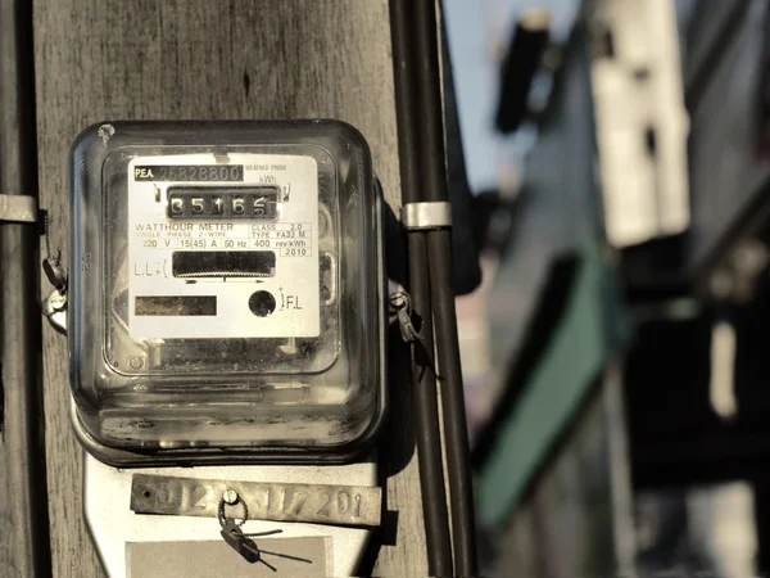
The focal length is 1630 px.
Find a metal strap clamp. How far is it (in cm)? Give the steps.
Pixel: (426, 215)
Opposite edges: (402, 216), (451, 213)
Size in the image = √((451 − 402)² + (216 − 213)²) = 49 px
Physical size ≈ 2.2 cm
Distance = focal length × physical size ÷ size in the image = 1630 × 2.2 ÷ 49 = 73.2 cm
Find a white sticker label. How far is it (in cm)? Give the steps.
Pixel: (222, 245)
Opposite edges: (130, 263), (317, 230)
Size in the image = √((317 − 130)² + (263 − 230)²) = 190 px
Physical size ≈ 7.8 cm
Distance = focal length × physical size ÷ size in the image = 1630 × 7.8 ÷ 190 = 66.9 cm
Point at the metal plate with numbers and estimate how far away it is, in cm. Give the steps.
Pixel: (257, 500)
Opposite edges: (131, 492), (380, 507)
Size in the image = √((380 − 131)² + (507 − 492)²) = 249 px
Physical size ≈ 10.6 cm
Distance = focal length × physical size ÷ size in the image = 1630 × 10.6 ÷ 249 = 69.4 cm
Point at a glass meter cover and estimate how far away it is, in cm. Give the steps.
Pixel: (226, 290)
Opposite edges: (211, 123), (241, 457)
Size in the image = √((241 − 211)² + (457 − 123)²) = 335 px
Physical size ≈ 13.8 cm
Distance = focal length × physical size ÷ size in the image = 1630 × 13.8 ÷ 335 = 67.1 cm
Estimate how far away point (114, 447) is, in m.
0.682
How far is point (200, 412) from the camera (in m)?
0.667
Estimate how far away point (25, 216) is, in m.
0.701
